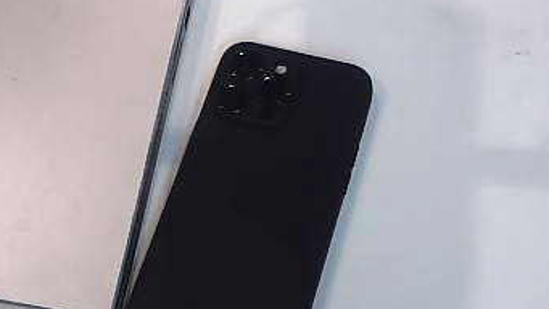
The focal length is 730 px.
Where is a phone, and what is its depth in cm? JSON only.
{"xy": [227, 279], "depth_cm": 33.1}
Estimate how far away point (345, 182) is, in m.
0.343
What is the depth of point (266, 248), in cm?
33.2
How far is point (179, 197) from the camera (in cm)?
35.2
